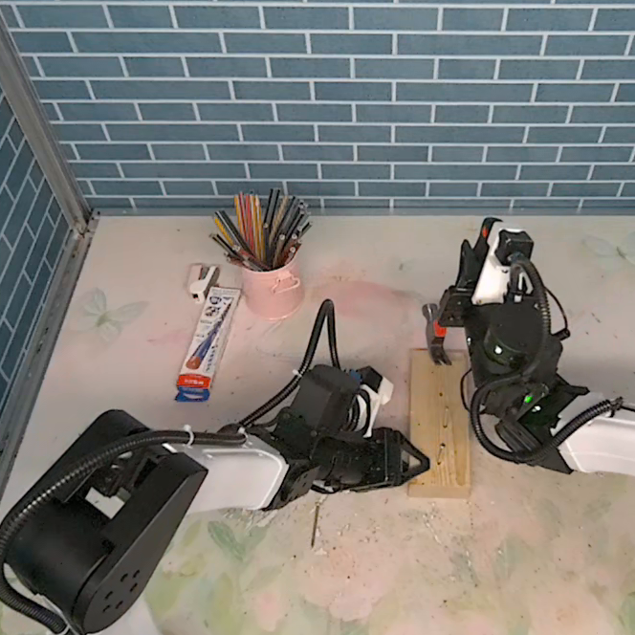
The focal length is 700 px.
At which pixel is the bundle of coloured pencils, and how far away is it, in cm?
(254, 232), 104.4 cm
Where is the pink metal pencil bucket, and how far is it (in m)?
(271, 295), 1.032 m
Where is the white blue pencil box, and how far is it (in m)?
(197, 373), 1.009 m
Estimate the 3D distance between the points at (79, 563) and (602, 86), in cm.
93.8
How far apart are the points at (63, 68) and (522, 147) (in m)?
0.721
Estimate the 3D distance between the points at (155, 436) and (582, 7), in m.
0.799
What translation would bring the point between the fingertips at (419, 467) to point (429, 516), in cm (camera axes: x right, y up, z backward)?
1.3, -6.0, 1.2
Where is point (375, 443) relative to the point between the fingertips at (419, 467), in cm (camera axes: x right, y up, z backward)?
-5.5, 4.8, 7.3
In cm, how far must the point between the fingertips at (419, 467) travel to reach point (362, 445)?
11.6
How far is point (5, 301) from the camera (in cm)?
104.2
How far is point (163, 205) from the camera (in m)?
1.261
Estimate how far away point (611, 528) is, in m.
0.891
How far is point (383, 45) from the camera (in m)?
1.018
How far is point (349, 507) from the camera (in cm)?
90.8
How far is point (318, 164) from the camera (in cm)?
119.3
